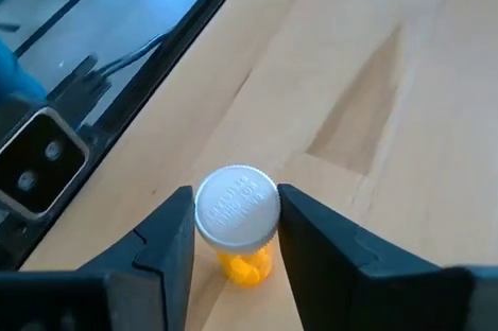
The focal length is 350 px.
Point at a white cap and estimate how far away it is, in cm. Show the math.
Location: (236, 197)
Endpoints: (237, 166), (237, 253)
Apparent span = 253 - 166 = 87 px
Physical span ~ 2.6 cm
Distance from the camera = focal length * physical span / apparent span = 350 * 2.6 / 87 = 10.5 cm
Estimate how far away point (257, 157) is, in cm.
18.1
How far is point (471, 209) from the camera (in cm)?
14.7
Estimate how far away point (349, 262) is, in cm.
6.2
